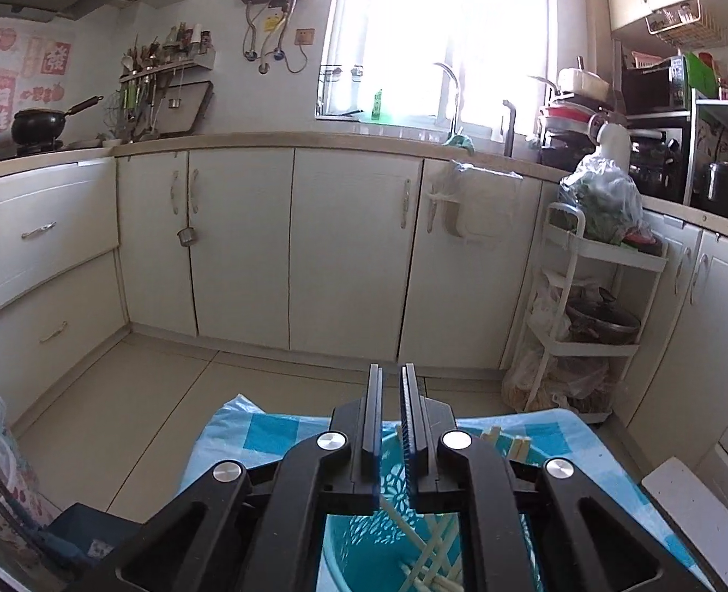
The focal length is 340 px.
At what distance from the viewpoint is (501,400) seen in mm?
1033

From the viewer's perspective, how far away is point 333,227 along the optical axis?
961mm

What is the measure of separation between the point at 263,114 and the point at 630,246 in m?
1.500

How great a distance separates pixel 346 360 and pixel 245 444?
32.44 inches

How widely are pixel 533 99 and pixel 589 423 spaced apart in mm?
1439

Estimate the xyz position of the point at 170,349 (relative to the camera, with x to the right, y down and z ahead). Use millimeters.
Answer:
(-765, 211, 1154)

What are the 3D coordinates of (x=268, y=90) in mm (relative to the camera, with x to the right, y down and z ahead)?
(-453, -927, 1279)

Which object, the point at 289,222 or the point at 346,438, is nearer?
the point at 346,438

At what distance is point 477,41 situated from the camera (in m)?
1.190

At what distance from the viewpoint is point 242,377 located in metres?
1.077

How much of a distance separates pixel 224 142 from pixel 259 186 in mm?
185

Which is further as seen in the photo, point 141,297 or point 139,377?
point 141,297

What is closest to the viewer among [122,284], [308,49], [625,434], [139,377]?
[625,434]

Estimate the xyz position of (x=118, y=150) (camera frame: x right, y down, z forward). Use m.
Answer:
(-0.903, -0.513, 0.887)

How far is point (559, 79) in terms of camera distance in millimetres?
1038

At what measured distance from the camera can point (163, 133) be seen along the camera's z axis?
1.209 m

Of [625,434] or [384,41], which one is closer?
[625,434]

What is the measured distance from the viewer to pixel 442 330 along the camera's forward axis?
3.467 feet

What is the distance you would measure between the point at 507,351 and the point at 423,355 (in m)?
0.297

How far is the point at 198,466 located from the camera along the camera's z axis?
0.281 m

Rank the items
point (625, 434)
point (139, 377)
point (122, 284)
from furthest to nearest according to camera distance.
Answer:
1. point (122, 284)
2. point (139, 377)
3. point (625, 434)

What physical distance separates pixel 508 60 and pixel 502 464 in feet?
5.773

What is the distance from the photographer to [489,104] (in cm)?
130.3
